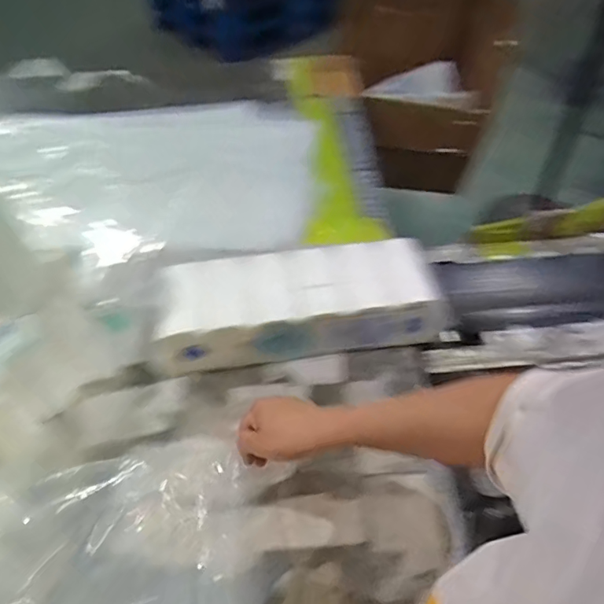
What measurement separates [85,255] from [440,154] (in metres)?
1.071

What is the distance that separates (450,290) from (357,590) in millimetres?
453

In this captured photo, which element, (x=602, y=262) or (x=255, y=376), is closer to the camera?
(x=255, y=376)

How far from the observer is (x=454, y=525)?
21.41 inches

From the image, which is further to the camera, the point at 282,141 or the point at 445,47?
the point at 445,47

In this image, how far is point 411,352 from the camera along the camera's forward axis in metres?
0.701

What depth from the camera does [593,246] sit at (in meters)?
0.869

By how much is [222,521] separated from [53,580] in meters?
0.174

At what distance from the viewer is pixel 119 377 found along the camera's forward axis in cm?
72.1

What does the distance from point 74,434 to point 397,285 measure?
49.2 cm

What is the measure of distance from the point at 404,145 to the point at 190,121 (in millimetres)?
666

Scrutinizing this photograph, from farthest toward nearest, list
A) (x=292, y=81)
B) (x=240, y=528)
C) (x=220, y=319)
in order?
(x=292, y=81) > (x=220, y=319) > (x=240, y=528)

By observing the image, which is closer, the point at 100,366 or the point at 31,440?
the point at 31,440

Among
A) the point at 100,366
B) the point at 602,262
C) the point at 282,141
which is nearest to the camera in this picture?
the point at 100,366

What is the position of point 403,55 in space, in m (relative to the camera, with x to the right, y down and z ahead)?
(0.330, -0.805, 1.599)

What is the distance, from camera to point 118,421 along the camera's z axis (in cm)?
63.8

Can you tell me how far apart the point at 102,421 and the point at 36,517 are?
0.454ft

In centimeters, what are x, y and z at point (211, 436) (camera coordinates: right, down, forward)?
(-11.5, 17.1, 62.5)

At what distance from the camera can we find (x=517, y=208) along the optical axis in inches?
87.52

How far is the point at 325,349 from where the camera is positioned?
2.293 feet

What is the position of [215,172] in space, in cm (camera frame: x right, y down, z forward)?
(-18.1, -26.9, 101.8)

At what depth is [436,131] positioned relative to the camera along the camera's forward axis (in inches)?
53.61

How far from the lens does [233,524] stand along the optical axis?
541mm
